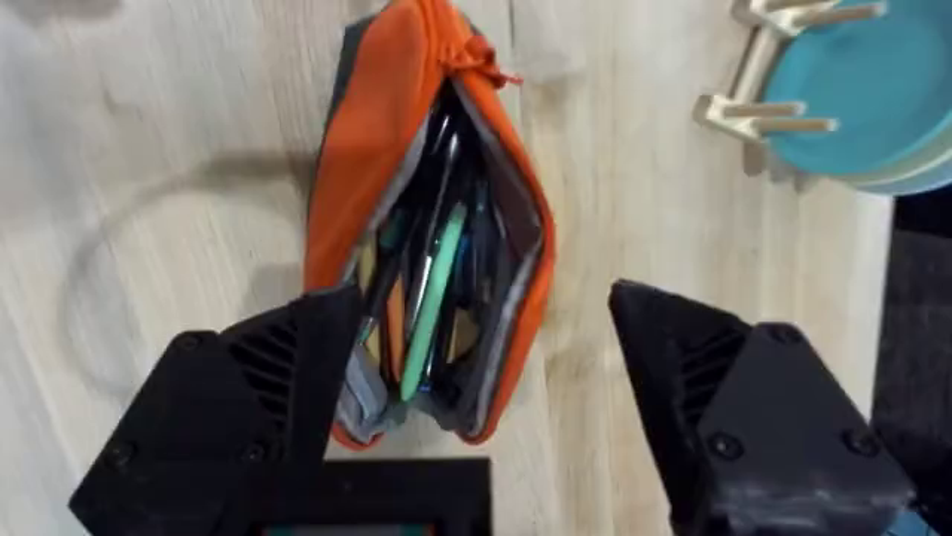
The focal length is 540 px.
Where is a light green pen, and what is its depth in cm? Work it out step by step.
Pixel: (432, 298)
Edges: (404, 399), (460, 203)
Span in the image = sqrt((460 - 404)**2 + (399 - 203)**2) = 204 px
Real span ~ 11.4 cm
Depth = focal length * real span / span in the image = 540 * 11.4 / 204 = 30.2 cm
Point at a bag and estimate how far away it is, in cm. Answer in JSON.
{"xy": [424, 224], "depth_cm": 28.3}
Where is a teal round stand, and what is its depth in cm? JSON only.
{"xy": [862, 90], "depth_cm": 31.2}
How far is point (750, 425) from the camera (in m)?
0.10
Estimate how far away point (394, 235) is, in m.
0.28
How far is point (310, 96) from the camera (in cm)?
28.8
